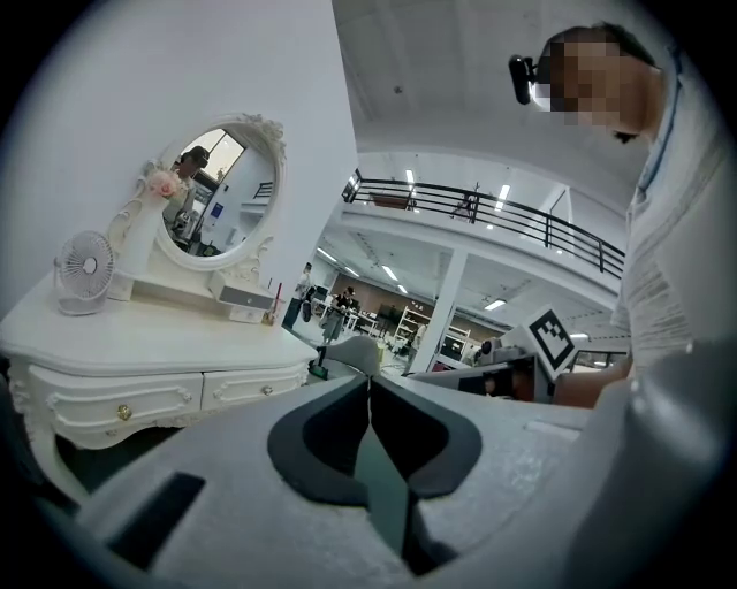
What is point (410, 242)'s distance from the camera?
10.747 feet

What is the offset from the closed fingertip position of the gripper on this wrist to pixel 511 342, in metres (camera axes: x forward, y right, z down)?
(0.046, 0.148, 0.002)

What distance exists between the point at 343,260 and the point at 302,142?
13.337ft

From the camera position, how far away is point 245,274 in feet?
2.387

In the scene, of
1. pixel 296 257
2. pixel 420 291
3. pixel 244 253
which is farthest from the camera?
pixel 420 291

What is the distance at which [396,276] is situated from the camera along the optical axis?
4773 millimetres

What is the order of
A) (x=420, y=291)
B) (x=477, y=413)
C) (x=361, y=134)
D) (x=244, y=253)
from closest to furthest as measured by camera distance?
(x=477, y=413) < (x=244, y=253) < (x=361, y=134) < (x=420, y=291)

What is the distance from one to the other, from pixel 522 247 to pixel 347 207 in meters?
3.403

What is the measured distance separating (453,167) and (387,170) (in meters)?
1.543

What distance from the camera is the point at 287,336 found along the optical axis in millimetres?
789

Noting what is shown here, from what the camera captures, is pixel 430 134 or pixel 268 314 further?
pixel 430 134

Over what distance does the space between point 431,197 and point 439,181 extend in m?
0.594

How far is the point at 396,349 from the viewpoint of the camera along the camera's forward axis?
14.861 feet

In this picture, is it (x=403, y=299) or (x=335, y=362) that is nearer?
(x=335, y=362)

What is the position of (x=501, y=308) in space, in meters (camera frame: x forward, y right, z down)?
(4.029, 3.540, 0.461)

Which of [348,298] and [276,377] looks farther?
[348,298]

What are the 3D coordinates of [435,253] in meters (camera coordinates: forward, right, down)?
(3.393, 1.350, -0.784)

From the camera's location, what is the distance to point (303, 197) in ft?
2.886

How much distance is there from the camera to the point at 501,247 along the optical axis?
240.4 cm

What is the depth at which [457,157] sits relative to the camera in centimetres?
294.9

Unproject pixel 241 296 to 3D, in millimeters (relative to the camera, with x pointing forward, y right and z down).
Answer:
(587, -499, 17)

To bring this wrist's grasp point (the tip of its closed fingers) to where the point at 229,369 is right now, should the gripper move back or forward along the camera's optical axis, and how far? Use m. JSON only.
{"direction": "forward", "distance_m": 0.275}

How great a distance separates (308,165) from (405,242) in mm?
2789

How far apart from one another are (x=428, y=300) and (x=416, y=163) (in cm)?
345.8

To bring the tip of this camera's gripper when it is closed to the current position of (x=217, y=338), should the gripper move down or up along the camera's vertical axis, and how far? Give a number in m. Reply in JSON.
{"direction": "down", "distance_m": 0.099}

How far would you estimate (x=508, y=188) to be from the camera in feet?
9.388

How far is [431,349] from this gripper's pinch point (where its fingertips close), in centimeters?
261.7
